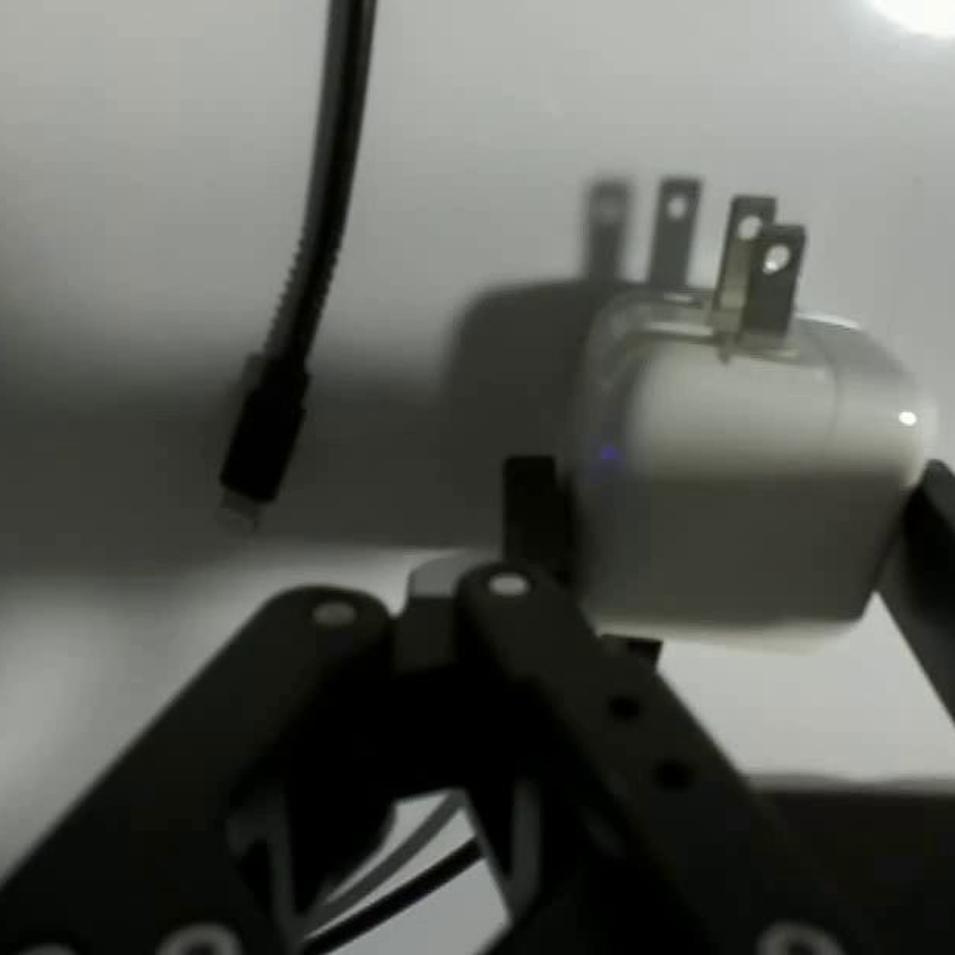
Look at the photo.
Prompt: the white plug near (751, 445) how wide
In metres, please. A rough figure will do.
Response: roughly 0.05m

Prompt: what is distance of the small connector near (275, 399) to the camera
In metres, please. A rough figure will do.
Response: The small connector near (275, 399) sits about 0.16m away.

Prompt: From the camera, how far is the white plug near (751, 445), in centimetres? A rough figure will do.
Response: It's 14cm away.

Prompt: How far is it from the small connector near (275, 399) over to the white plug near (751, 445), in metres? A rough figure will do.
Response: Looks like 0.07m.

